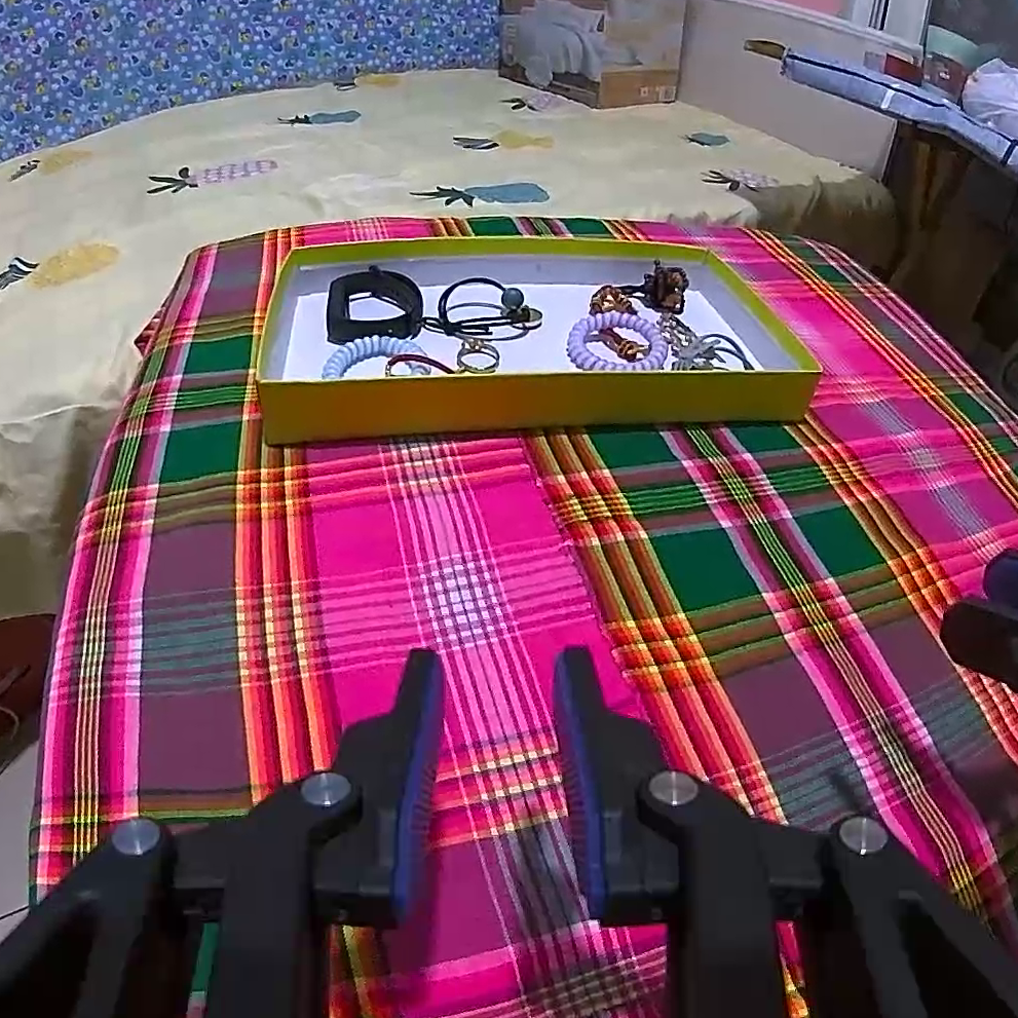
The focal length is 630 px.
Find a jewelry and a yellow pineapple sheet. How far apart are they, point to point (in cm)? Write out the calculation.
Jewelry: pixel (376, 346), depth: about 31.9 cm
Yellow pineapple sheet: pixel (28, 291), depth: about 51.4 cm
Gap across the image: about 46.4 cm
Depth gap = 51.4 - 31.9 = 19.5 cm
Distance = sqrt(gap across the image^2 + depth gap^2) = sqrt(46.4^2 + 19.5^2) = 50.3 cm
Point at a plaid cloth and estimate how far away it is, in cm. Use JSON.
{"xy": [758, 583], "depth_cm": 23.9}
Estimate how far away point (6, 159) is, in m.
0.863
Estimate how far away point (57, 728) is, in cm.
16.6
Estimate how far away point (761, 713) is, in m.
0.198
